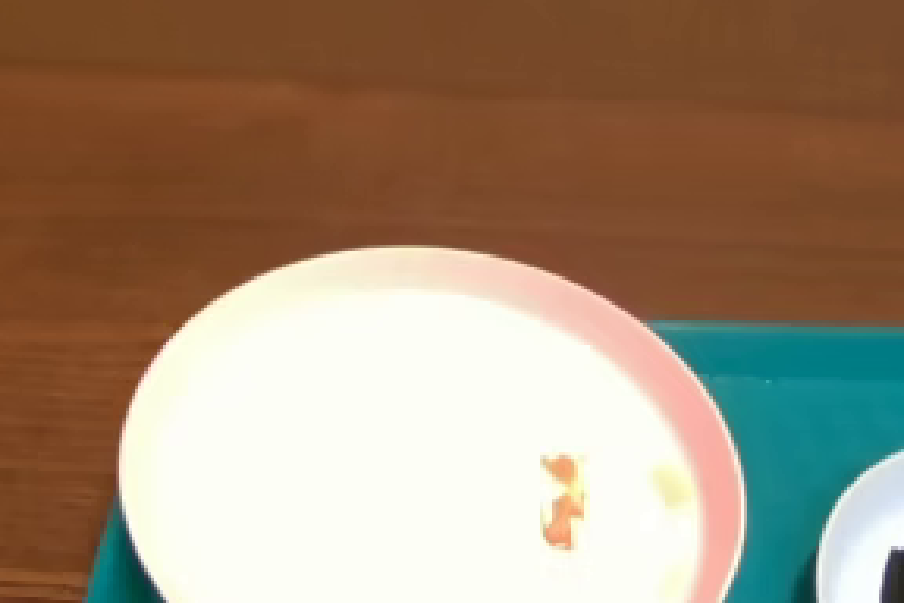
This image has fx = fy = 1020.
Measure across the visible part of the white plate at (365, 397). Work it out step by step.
True size ≈ 18.3 cm
Opposite edges: (120, 489), (742, 489)
Apparent size = 742 - 120 = 622 px
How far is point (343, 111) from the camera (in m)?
0.583
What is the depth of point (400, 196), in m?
0.502
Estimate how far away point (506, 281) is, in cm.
37.6
